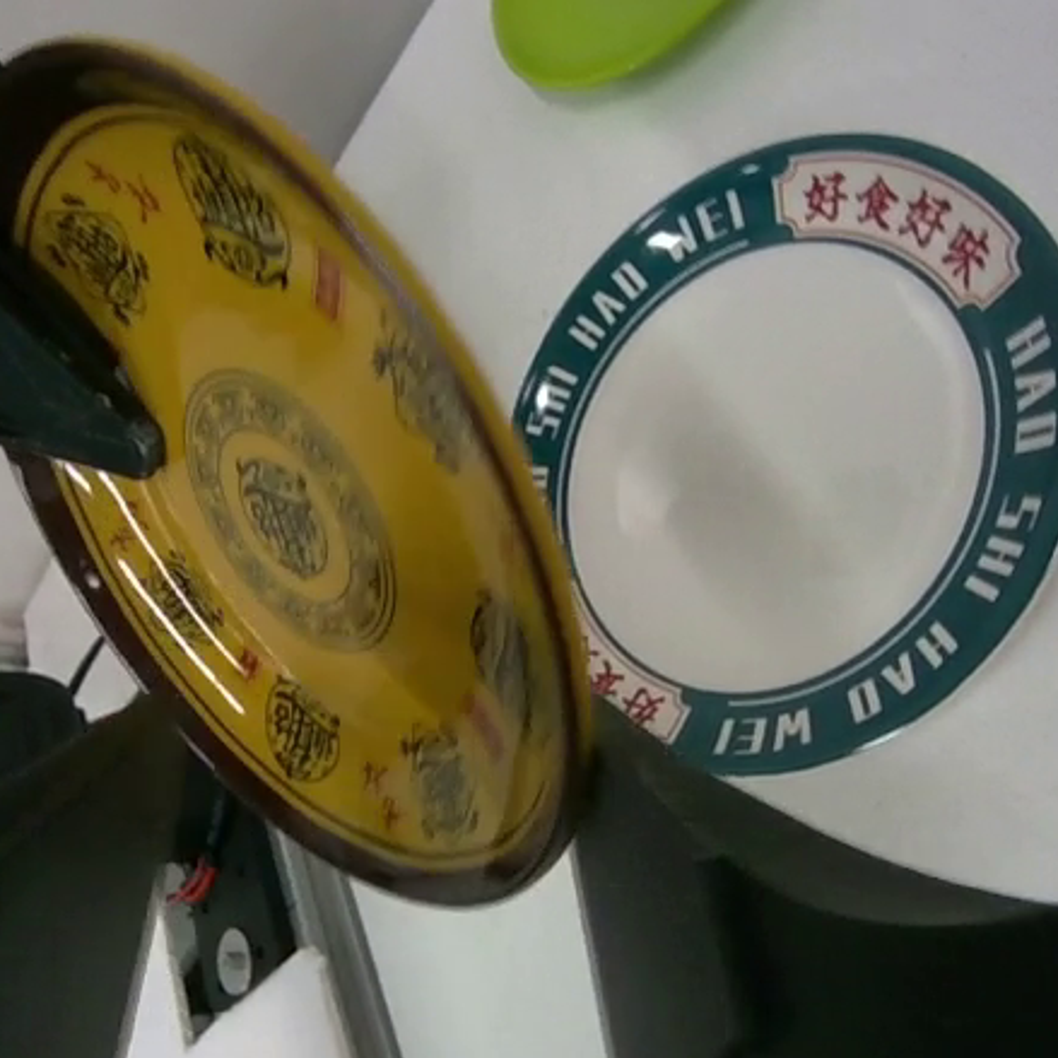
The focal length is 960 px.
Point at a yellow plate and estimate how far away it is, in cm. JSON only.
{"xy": [336, 577], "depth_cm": 16.3}
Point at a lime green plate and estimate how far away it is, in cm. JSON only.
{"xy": [555, 42], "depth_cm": 35.7}
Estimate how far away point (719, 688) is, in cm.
26.8
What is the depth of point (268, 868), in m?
0.444
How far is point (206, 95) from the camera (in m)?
0.104
